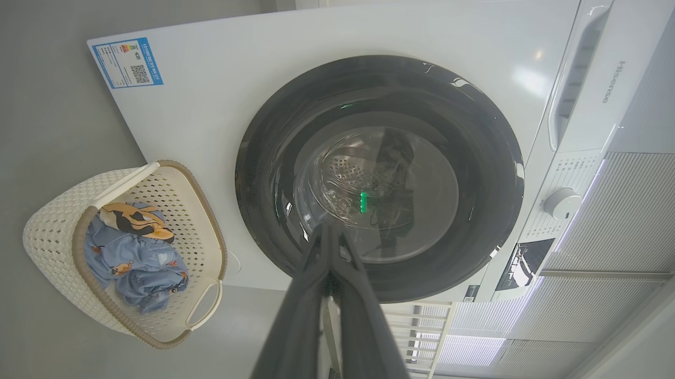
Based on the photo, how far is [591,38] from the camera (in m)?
0.304

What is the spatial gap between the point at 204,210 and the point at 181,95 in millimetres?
224

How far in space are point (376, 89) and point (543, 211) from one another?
0.366 m

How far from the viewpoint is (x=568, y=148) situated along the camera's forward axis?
386 millimetres

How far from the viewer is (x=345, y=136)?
1.402ft

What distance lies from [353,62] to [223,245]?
1.467ft

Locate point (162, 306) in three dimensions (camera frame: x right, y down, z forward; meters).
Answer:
(-0.326, 0.229, 0.477)

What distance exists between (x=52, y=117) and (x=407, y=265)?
631 mm

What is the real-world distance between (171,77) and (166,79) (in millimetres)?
11

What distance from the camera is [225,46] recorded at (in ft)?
1.165

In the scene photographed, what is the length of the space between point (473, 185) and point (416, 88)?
0.642ft

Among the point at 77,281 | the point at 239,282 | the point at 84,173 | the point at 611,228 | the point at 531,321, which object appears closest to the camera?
the point at 77,281

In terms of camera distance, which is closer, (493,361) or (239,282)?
(239,282)

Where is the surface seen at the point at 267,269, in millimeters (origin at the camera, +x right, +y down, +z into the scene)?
(-171, 211, 635)

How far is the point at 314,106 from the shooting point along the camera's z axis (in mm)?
367

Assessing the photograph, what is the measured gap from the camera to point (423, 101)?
0.352m

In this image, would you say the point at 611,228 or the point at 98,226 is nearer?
the point at 98,226

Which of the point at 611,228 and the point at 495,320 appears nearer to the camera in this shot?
the point at 611,228

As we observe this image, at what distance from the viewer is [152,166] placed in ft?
1.252

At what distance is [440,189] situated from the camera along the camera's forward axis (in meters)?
0.465

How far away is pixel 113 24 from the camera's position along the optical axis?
1.444ft

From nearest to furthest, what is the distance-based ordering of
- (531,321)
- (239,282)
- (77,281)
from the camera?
1. (77,281)
2. (239,282)
3. (531,321)

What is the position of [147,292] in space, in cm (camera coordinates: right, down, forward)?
(-32.7, 18.8, 44.2)
